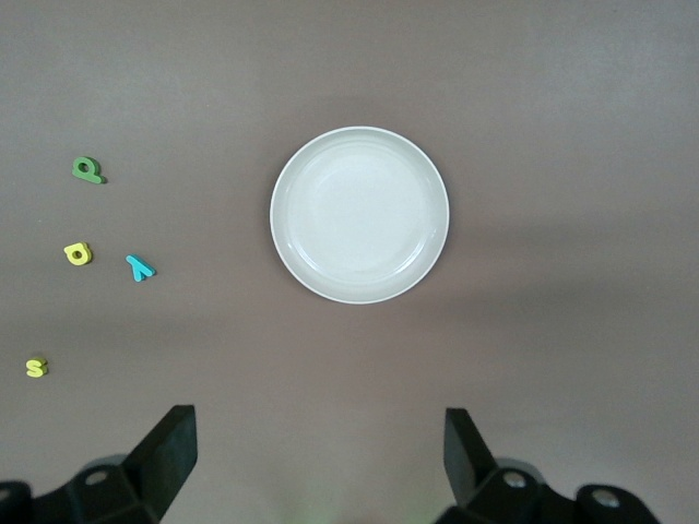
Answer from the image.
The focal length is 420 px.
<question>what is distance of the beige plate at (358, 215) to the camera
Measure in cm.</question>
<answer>48.8 centimetres.</answer>
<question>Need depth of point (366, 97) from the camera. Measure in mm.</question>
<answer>458 millimetres.</answer>
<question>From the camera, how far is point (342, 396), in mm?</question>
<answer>556 millimetres.</answer>
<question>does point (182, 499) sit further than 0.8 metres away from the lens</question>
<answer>No.</answer>
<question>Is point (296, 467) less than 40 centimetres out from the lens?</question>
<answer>No.</answer>
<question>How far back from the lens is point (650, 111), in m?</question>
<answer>0.462 metres.</answer>
